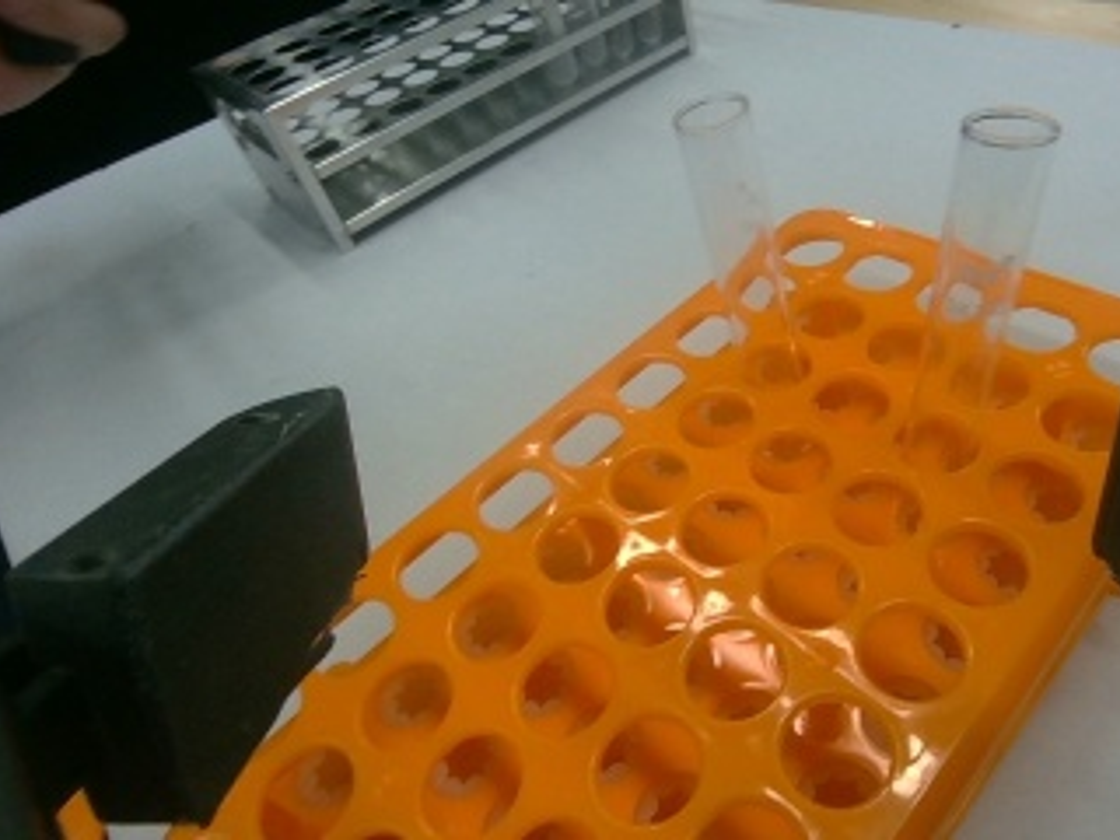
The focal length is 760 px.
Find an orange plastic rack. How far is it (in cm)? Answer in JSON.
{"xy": [740, 645], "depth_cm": 14.4}
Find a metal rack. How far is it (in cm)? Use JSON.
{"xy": [369, 99], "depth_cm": 36.1}
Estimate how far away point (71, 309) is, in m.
0.380
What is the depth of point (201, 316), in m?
0.352
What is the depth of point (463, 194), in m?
0.387
